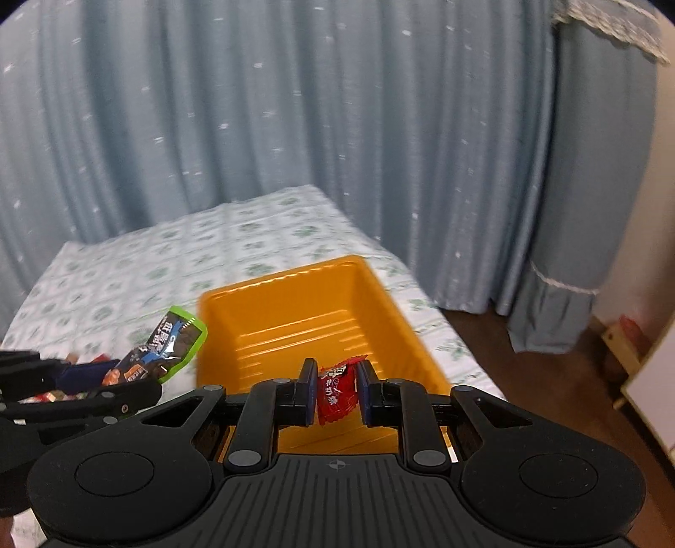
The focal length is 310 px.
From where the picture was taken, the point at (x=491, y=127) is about 94 cm away.
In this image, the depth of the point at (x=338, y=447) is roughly 28 cm.
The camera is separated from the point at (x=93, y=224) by 72 cm.
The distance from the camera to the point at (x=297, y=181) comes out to 84 cm.
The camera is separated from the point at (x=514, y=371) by 119 cm.
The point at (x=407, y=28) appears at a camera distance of 62 cm.
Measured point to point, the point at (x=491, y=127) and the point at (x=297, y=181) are 74 cm apart.
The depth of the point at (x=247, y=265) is 54 cm.
